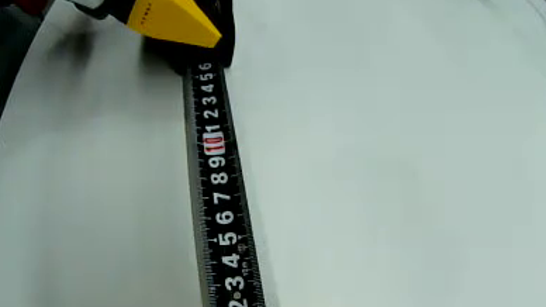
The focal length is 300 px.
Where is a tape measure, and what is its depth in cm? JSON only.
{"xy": [228, 255], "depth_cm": 11.9}
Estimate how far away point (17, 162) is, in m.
0.161
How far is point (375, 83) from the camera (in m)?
0.184
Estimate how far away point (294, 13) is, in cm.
21.3
